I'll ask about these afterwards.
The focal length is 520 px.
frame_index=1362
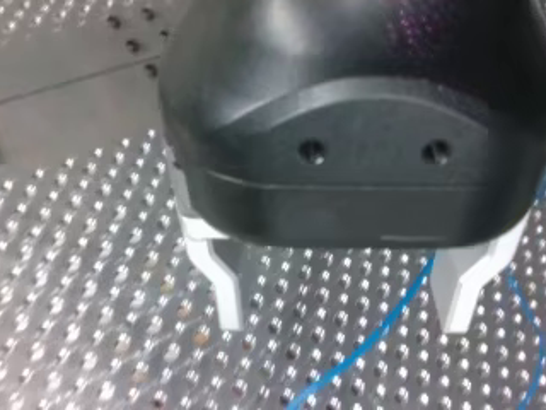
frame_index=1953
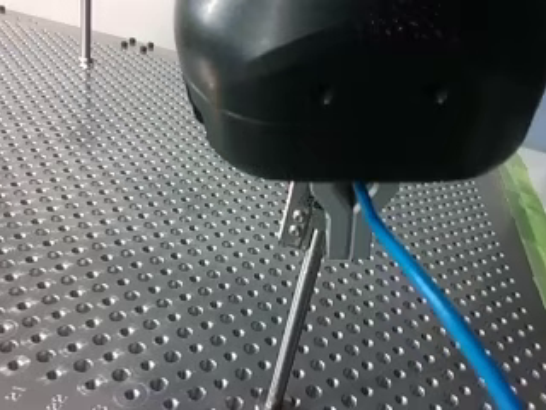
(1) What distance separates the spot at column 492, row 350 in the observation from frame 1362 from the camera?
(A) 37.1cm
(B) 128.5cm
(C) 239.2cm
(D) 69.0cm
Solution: (A) 37.1cm
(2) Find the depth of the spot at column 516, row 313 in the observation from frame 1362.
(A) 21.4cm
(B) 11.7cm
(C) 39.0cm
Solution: (C) 39.0cm
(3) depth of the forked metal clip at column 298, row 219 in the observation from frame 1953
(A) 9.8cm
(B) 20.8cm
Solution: (B) 20.8cm
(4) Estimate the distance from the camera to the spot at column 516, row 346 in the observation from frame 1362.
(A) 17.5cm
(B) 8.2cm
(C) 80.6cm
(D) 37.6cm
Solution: (D) 37.6cm
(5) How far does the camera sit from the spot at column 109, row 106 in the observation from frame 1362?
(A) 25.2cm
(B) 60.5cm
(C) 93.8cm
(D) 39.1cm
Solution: (D) 39.1cm
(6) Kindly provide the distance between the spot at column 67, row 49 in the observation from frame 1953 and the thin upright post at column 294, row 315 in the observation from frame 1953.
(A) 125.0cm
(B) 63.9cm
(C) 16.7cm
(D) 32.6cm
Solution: (B) 63.9cm
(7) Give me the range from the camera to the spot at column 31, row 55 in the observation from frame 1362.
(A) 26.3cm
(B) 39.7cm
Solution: (B) 39.7cm
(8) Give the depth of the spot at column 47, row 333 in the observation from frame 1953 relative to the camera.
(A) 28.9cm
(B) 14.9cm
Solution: (A) 28.9cm
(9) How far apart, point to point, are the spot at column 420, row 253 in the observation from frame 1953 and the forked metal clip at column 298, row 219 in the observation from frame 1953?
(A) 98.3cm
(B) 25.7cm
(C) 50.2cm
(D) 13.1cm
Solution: (B) 25.7cm
